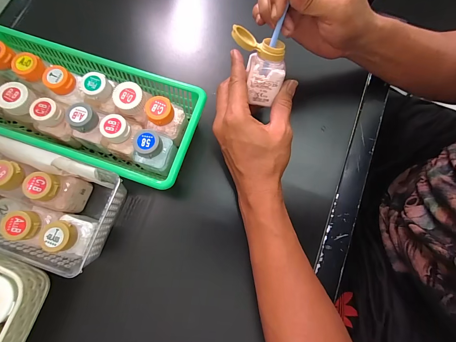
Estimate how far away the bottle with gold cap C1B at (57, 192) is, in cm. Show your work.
Edge pixels: (22, 184), (88, 199)
True span: about 7.9 cm
Span in pixels = sqrt((88 - 22)^2 + (199 - 184)^2) = 68 px
Focal length: about 250 px
Depth = focal length * true span / span in pixels = 250 * 7.9 / 68 = 29.0 cm
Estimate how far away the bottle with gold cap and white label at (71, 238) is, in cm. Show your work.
Edge pixels: (38, 235), (92, 235)
True span: about 6.0 cm
Span in pixels = 92 - 38 = 54 px
Depth = focal length * true span / span in pixels = 250 * 6.0 / 54 = 27.8 cm
